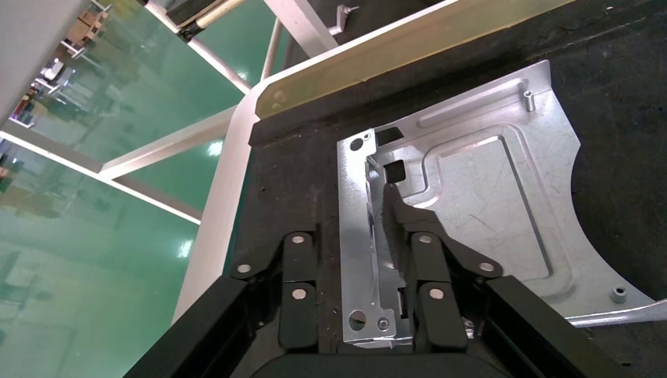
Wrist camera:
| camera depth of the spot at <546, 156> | 164 mm |
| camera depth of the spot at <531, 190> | 161 mm |
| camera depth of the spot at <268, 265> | 109 mm |
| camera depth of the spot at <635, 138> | 146 mm |
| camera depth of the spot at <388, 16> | 1026 mm |
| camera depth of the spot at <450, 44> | 223 mm |
